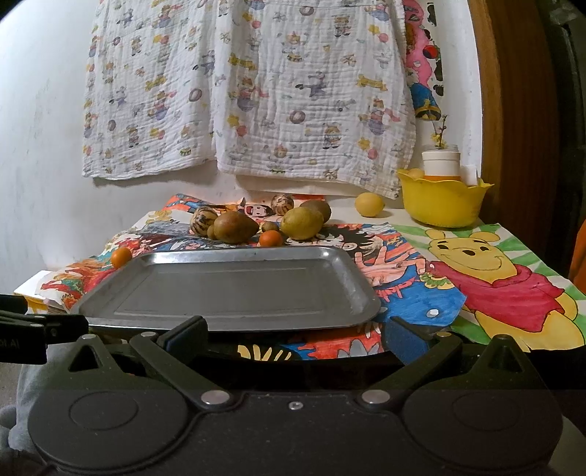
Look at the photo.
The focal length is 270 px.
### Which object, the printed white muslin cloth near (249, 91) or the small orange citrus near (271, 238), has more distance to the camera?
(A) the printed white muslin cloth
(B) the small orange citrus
A

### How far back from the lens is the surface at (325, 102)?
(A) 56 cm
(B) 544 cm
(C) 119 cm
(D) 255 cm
A

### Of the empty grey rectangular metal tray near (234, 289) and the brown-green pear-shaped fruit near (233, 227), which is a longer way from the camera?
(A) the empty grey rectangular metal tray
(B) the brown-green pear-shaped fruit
B

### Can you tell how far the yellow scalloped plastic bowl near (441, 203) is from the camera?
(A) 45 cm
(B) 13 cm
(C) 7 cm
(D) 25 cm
A

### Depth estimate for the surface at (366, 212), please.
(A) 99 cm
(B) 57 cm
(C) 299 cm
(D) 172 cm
B

